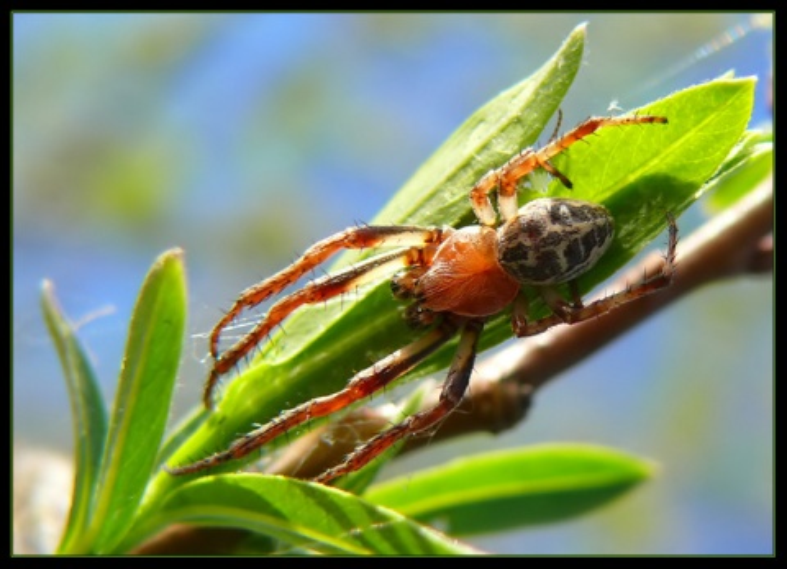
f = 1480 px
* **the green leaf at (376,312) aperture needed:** 0.5 cm
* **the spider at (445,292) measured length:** 2.8 cm
